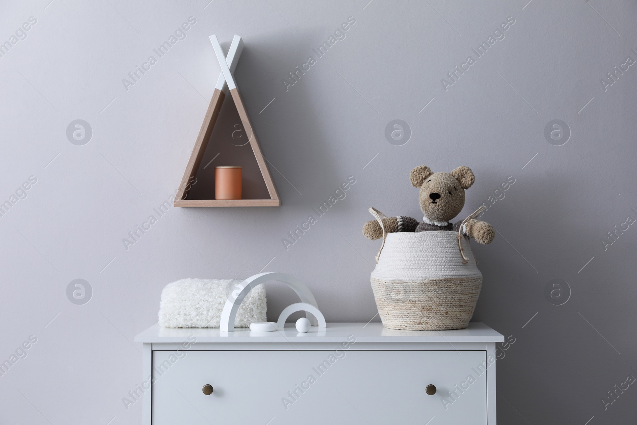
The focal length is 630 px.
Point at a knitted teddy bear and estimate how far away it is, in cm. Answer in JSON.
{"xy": [436, 207], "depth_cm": 139.6}
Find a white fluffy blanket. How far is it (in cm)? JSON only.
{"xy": [207, 304], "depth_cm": 140.3}
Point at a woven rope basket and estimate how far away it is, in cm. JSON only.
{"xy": [425, 280], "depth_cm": 131.7}
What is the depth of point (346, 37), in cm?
157.6
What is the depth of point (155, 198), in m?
1.56
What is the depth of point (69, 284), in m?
1.56
